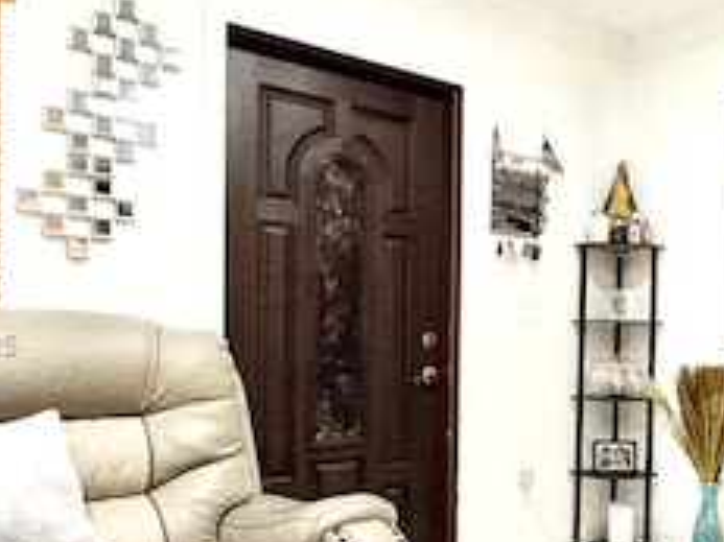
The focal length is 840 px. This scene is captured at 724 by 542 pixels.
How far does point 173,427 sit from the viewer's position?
2348 mm

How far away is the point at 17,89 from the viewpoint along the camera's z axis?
2705 millimetres

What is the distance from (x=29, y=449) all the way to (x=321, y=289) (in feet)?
4.51

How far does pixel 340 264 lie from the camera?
324 cm

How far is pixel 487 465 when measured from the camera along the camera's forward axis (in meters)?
3.44

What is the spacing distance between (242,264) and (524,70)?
146 cm

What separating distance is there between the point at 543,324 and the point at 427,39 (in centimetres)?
124

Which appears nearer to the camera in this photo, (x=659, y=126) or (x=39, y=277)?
(x=39, y=277)

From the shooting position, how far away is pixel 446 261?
3435 mm

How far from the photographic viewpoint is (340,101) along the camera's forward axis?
3247 millimetres

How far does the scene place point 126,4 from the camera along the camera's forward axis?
9.36 feet

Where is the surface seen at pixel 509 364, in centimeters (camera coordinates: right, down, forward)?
(62, 39, 351)

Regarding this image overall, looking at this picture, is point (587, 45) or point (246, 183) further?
point (587, 45)

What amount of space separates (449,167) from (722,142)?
3.75 feet

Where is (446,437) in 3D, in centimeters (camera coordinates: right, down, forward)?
(34, 67, 340)

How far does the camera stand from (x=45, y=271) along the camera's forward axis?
8.90ft

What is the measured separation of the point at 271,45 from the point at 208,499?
1.58m

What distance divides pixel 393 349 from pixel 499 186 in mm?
805

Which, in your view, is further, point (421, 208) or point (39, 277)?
point (421, 208)

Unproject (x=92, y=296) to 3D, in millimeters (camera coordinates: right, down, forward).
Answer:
(-725, 87, 2778)

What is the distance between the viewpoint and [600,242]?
139 inches
